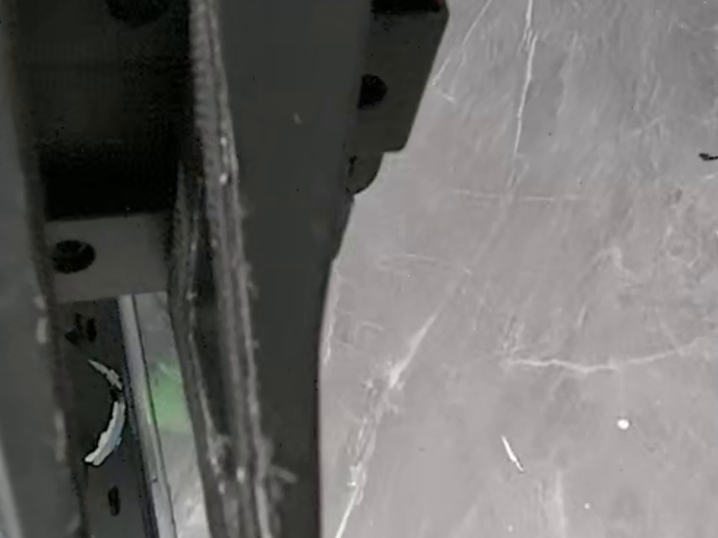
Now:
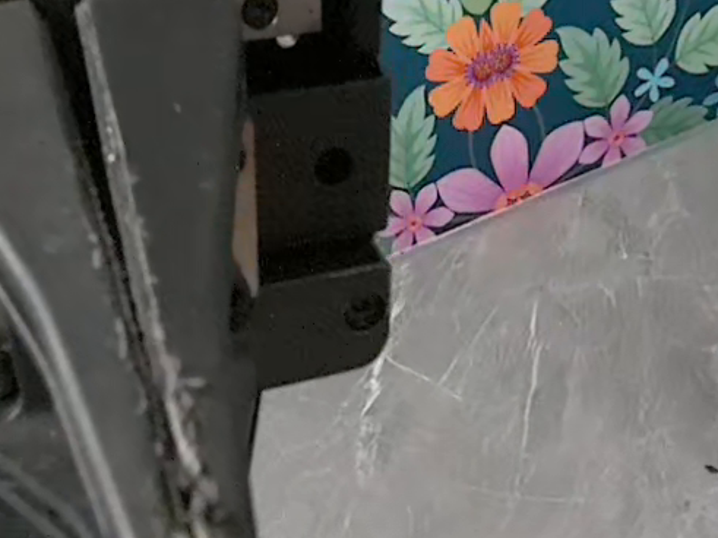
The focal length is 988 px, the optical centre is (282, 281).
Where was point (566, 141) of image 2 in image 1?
out of view
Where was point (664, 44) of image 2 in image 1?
out of view
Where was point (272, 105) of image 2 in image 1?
moved
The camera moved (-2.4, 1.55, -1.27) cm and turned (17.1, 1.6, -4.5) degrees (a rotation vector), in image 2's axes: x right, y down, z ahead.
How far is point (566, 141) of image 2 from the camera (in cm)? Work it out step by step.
Same point in image 1: out of view, so can't triangulate
Estimated depth ≈ 79.7 cm
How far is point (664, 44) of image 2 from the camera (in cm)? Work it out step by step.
Same point in image 1: out of view, so can't triangulate
Estimated depth ≈ 77.3 cm
